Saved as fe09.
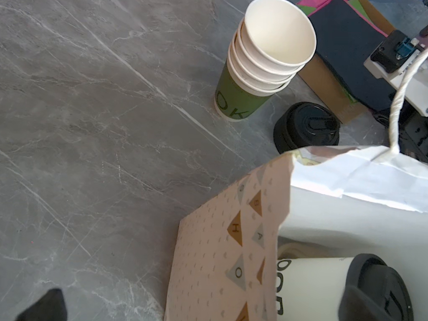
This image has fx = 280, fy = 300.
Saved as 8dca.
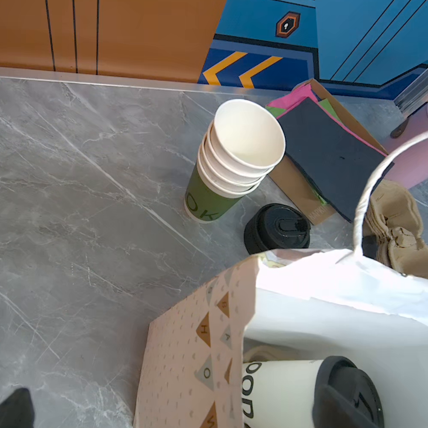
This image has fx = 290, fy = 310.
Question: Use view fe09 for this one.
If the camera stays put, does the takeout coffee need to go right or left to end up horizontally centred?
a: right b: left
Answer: b

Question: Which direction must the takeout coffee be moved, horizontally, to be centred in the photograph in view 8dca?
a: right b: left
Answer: b

